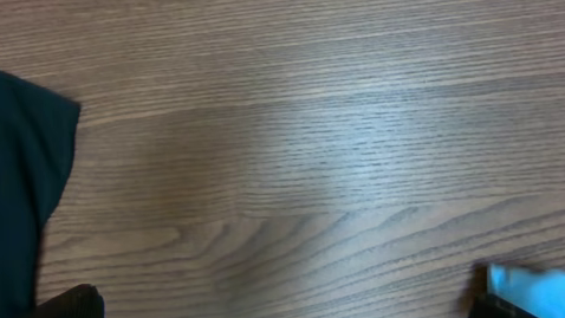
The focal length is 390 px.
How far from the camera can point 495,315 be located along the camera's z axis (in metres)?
0.08

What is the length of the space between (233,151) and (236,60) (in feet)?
0.23

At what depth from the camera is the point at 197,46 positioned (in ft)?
0.98

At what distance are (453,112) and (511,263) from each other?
0.415 ft

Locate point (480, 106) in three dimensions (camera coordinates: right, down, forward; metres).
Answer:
(0.153, -0.040, 0.295)

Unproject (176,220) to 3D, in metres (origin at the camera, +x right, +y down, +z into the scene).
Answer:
(-0.082, 0.048, 0.298)

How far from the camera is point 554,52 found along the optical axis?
294 millimetres

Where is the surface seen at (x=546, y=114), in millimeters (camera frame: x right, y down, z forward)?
(205, -35, 294)

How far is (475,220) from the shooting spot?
295mm

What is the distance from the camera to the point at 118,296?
0.30 m

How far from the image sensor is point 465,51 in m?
0.29

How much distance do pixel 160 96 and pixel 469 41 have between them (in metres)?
0.24

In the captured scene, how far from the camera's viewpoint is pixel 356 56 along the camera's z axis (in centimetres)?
29.6

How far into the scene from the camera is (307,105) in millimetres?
297

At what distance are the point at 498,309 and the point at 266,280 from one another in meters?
0.23

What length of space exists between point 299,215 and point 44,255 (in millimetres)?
203

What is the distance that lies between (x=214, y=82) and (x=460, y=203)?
212 millimetres

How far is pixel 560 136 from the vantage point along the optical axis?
0.965 feet
